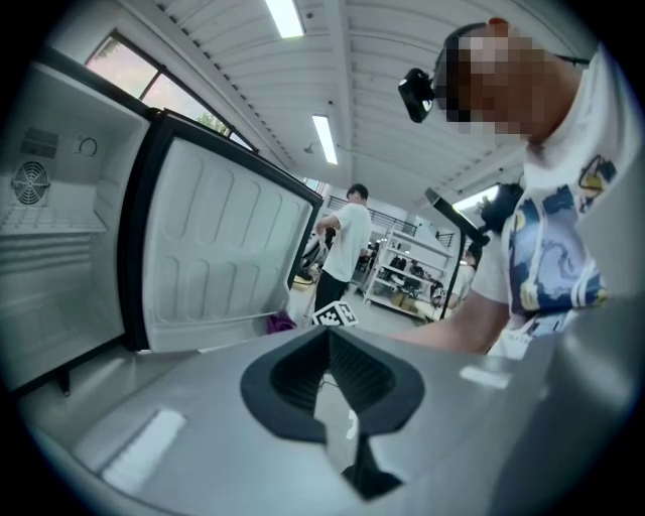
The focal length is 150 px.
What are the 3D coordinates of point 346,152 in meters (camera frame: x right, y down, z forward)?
(0.397, -1.761, 2.407)

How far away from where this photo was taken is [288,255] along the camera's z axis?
368 millimetres

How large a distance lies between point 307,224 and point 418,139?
88.61 inches

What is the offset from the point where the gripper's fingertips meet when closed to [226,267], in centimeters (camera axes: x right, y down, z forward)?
(-20.5, -2.1, 16.6)

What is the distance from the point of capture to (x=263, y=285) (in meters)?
0.35

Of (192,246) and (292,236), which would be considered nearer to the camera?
(192,246)

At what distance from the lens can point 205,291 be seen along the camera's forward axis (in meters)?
0.26

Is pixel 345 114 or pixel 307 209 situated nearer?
pixel 307 209

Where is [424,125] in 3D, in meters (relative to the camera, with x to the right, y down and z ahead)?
(1.194, -1.497, 1.283)

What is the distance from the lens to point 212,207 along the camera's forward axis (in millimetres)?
222

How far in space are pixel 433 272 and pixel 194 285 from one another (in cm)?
423.6

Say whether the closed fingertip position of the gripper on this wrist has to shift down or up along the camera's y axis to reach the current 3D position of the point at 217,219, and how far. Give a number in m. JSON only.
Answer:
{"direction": "up", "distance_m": 0.111}

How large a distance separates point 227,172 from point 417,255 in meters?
3.92

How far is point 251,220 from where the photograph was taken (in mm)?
281

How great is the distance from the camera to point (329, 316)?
33.2 centimetres

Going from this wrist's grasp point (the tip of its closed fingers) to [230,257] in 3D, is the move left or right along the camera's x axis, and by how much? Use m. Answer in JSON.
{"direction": "left", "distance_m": 0.194}

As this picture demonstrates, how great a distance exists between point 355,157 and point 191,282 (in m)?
3.14

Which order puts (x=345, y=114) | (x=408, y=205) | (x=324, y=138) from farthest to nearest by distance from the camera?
(x=408, y=205)
(x=324, y=138)
(x=345, y=114)

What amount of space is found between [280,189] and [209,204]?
5.61 inches

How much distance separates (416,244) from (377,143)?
232.2cm

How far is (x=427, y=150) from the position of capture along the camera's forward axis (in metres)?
1.66

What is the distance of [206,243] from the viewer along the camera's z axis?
9.25 inches

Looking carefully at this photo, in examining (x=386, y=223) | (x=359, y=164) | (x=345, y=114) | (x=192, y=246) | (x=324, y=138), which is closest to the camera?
(x=192, y=246)

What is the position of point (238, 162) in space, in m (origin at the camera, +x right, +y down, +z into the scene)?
(-0.149, -0.156, 0.223)

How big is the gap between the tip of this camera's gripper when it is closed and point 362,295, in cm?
370.3

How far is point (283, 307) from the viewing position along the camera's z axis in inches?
15.59
